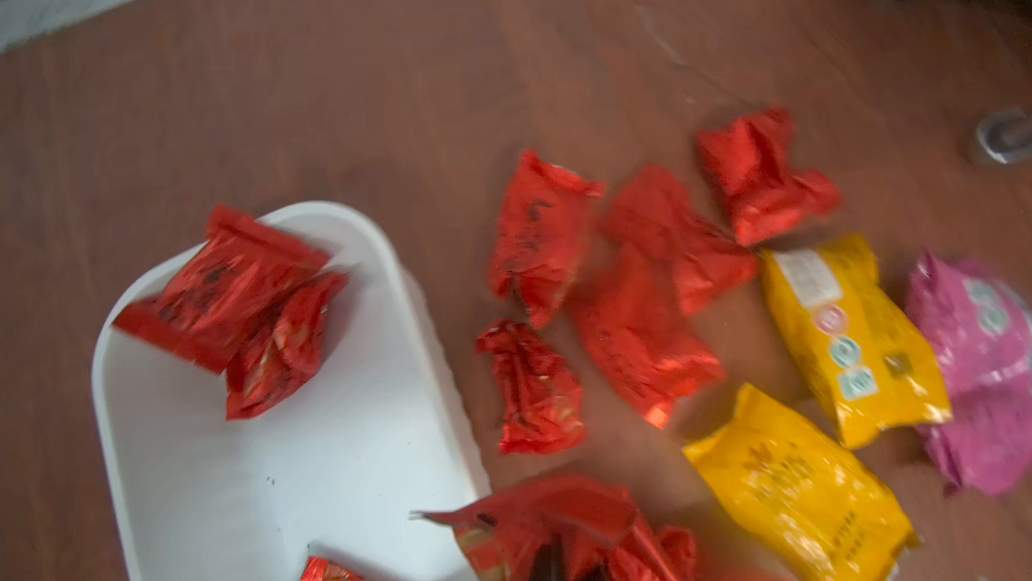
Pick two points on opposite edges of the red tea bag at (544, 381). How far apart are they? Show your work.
Physical span ~ 4.2 cm
Opposite edges: (501, 392), (573, 375)
Apparent span = sqrt((573 - 501)**2 + (392 - 375)**2) = 74 px
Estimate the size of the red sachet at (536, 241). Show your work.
Physical span ~ 7.3 cm
Opposite edges: (516, 290), (567, 170)
Apparent span = sqrt((567 - 516)**2 + (290 - 170)**2) = 130 px
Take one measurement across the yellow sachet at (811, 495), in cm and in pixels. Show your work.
Physical span ~ 6.2 cm
Opposite edges: (767, 545), (851, 453)
Apparent span = sqrt((851 - 767)**2 + (545 - 453)**2) = 125 px
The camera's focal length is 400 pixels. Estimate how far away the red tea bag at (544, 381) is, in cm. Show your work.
Depth = focal length * physical span / apparent span = 400 * 4.2 / 74 = 22.7 cm
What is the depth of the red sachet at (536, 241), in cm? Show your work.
Depth = focal length * physical span / apparent span = 400 * 7.3 / 130 = 22.5 cm
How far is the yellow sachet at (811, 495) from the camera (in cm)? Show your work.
Depth = focal length * physical span / apparent span = 400 * 6.2 / 125 = 19.8 cm
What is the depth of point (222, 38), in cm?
31.1
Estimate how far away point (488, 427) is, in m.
0.254
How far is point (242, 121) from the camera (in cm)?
29.8
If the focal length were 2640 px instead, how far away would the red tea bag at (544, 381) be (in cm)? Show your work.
Depth = focal length * physical span / apparent span = 2640 * 4.2 / 74 = 149.8 cm
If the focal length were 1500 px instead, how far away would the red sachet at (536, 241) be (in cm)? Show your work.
Depth = focal length * physical span / apparent span = 1500 * 7.3 / 130 = 84.2 cm
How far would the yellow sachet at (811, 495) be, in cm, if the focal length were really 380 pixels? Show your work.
Depth = focal length * physical span / apparent span = 380 * 6.2 / 125 = 18.8 cm
